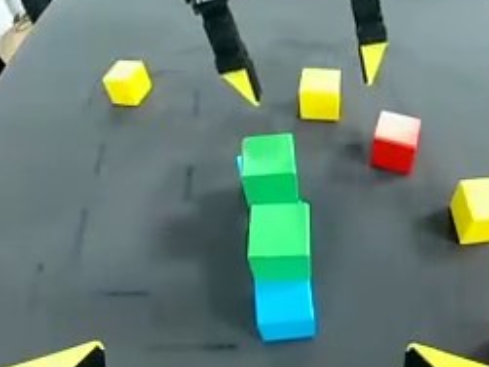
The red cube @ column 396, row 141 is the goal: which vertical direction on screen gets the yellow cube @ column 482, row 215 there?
Up
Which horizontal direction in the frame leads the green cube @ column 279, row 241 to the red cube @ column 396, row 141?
Right
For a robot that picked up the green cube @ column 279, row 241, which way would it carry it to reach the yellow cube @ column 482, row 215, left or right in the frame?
Right
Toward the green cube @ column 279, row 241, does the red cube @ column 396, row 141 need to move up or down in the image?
Down
